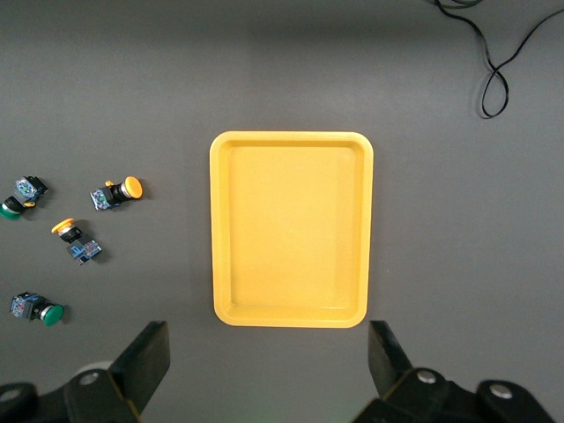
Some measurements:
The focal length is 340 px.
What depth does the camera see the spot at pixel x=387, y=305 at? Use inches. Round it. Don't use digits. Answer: Twenty-four inches
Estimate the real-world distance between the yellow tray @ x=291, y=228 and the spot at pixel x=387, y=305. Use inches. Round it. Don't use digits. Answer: Nine inches
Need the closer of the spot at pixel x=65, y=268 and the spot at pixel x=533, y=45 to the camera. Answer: The spot at pixel x=533, y=45
